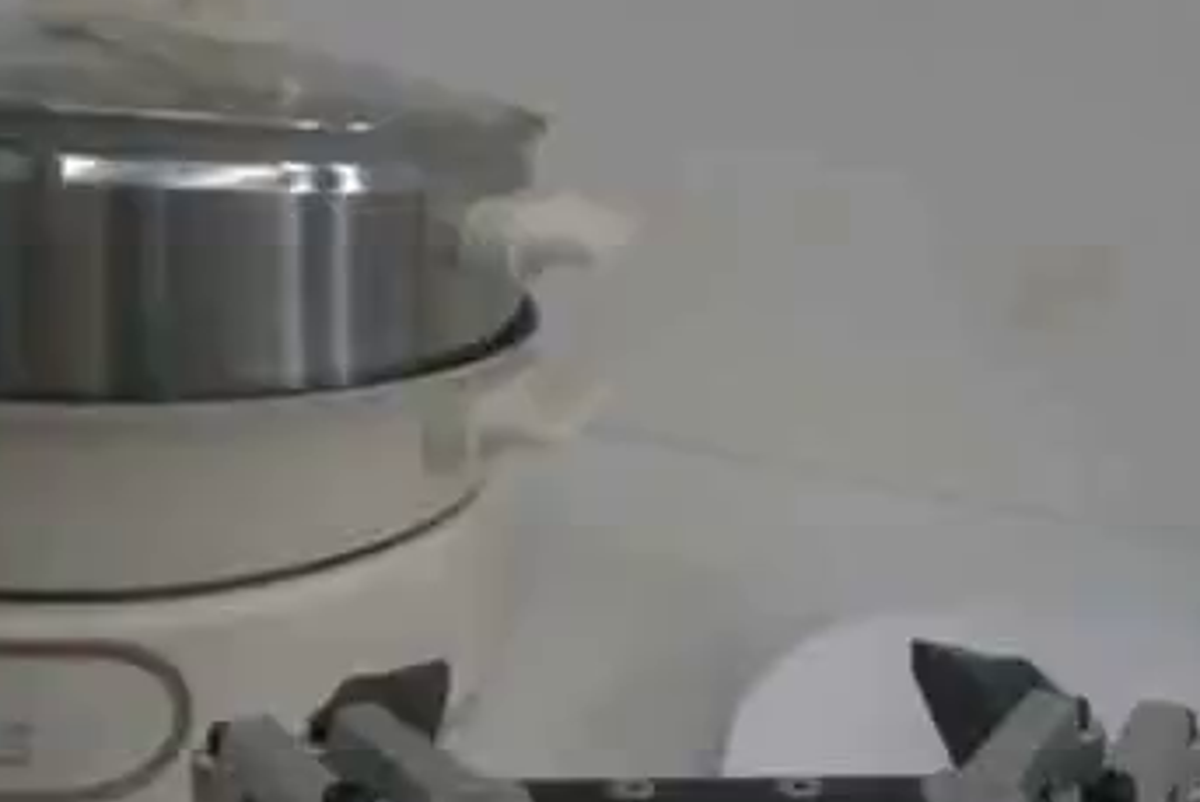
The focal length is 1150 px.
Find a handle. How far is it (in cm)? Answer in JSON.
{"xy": [530, 229], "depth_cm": 35.0}
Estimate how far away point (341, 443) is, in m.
0.330
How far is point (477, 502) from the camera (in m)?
0.405
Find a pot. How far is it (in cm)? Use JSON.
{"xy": [85, 197], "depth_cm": 27.8}
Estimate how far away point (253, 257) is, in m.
0.299
